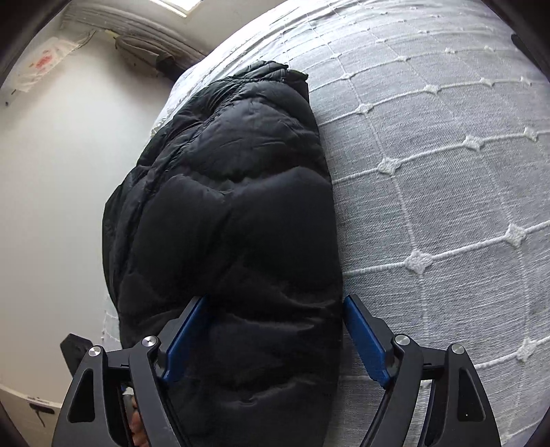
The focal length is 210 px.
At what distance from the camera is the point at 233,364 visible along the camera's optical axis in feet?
0.334

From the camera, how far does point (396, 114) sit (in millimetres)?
139

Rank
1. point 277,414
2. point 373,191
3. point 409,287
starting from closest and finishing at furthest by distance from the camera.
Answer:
1. point 277,414
2. point 409,287
3. point 373,191

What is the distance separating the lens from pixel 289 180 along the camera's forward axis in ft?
0.396

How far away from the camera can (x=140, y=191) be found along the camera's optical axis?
149 mm

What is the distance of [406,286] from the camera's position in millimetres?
117

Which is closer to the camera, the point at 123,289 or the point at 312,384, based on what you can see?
the point at 312,384

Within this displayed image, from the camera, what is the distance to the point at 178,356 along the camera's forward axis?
7.2 centimetres

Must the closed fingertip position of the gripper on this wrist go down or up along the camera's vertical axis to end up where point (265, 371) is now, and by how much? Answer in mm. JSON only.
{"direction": "down", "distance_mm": 36}

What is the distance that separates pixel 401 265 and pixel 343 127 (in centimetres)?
13.0

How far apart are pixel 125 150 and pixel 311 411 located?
1.827m

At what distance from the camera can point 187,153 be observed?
0.441 ft

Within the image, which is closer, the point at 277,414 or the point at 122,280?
the point at 277,414

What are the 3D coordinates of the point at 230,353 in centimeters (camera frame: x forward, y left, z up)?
(10.4, 2.5, -6.3)

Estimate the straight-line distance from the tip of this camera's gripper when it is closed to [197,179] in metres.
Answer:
0.092

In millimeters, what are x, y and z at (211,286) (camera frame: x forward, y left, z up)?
(116, 37, -27)

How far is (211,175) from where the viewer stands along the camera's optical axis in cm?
12.8

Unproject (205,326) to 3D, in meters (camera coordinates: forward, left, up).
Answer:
(0.110, 0.041, -0.051)

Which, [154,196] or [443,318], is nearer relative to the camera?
[443,318]

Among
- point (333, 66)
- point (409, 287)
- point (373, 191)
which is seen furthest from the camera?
point (333, 66)

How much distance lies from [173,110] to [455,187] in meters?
1.007

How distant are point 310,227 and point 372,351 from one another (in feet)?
0.240

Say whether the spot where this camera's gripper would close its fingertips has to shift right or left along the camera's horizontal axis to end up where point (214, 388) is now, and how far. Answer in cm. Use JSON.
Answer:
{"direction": "left", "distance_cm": 3.8}

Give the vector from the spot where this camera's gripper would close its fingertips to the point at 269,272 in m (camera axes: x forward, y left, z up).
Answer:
(-0.017, 0.005, 0.018)

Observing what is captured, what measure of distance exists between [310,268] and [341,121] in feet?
0.479

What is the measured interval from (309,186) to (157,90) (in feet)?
7.181

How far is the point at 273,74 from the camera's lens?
16.0 centimetres
